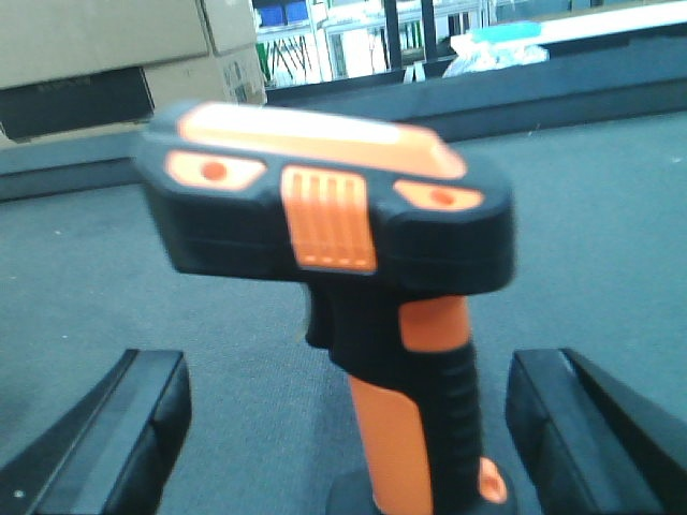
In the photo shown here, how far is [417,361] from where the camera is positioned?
0.172m

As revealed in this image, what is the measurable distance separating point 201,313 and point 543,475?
367 mm

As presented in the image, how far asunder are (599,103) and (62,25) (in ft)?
2.421

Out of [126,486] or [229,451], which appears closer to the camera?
[126,486]

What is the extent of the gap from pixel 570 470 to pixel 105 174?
2.772 feet

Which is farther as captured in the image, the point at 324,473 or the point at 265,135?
the point at 324,473

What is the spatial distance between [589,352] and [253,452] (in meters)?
0.198

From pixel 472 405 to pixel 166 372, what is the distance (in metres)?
0.118

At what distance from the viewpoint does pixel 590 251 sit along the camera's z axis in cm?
41.0

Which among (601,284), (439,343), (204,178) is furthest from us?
(601,284)

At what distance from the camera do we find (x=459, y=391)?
0.588 ft

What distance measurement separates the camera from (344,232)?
0.453ft

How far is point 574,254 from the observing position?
409 mm

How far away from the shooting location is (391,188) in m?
0.140

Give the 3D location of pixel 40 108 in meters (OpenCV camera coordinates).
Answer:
(-0.459, -0.202, 0.808)

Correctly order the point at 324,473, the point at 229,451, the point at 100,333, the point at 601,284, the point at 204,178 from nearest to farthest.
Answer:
the point at 204,178 < the point at 324,473 < the point at 229,451 < the point at 601,284 < the point at 100,333

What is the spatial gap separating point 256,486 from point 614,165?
0.480 meters

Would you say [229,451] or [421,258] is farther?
[229,451]

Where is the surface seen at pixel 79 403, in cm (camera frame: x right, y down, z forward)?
(-4.7, 2.9, 9.5)

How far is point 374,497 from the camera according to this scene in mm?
217

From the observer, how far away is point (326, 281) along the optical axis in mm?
146

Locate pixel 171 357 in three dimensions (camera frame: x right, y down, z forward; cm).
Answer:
(-3.5, 2.3, 10.7)

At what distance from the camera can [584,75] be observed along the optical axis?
0.678 m
